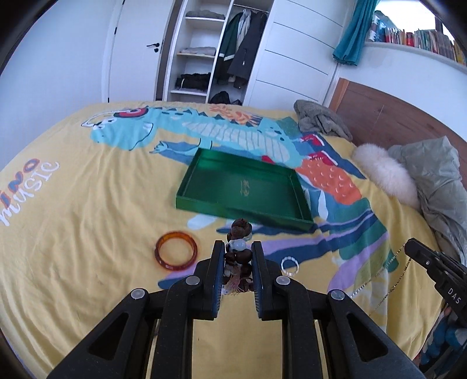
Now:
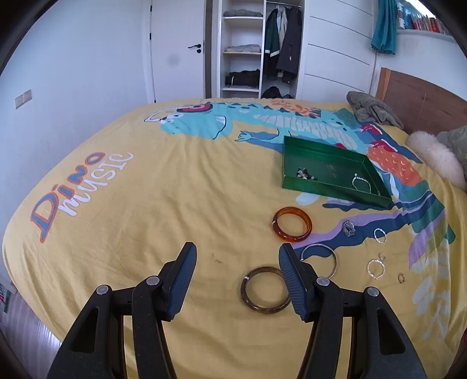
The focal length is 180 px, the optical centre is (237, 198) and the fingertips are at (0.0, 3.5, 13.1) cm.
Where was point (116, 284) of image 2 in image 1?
[30, 294]
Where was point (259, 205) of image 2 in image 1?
[146, 228]
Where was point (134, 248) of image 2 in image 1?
[42, 262]
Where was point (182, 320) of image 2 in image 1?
[71, 332]
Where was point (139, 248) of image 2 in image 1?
[46, 263]
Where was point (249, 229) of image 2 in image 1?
[132, 253]
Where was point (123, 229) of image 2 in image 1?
[37, 243]
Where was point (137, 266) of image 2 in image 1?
[43, 279]
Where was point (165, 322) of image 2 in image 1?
[60, 331]
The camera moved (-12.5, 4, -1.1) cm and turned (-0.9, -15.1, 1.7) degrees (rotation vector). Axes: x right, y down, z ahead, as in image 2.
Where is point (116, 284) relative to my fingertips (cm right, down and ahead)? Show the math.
Same point in image 1: (30, 294)
Lens distortion: too large to triangulate
Estimated depth: about 20.0 cm
Right of the camera: about -18.1 cm
Down from the camera: about 12.9 cm
Offset = (right, down, depth) - fingertips = (-18.1, 12.9, 20.0) - (0.0, 3.5, 13.1) = (-18.1, 9.4, 6.9) cm
Would the fingertips close on that exact spot? no
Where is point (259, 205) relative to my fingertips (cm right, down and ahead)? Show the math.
Same point in image 1: (146, 228)
Lens distortion: too large to triangulate
Estimated depth: about 34.9 cm
Right of the camera = (x - centre x) * depth / focal length = (259 - 237) * 34.9 / 180 = 4.3 cm
Down from the camera = (y - centre y) * depth / focal length = (205 - 198) * 34.9 / 180 = 1.4 cm
Offset = (right, down, depth) - fingertips = (4.3, 1.4, 34.9) - (0.0, 3.5, 13.1) = (4.3, -2.1, 21.8) cm
Would the fingertips close on that exact spot? no
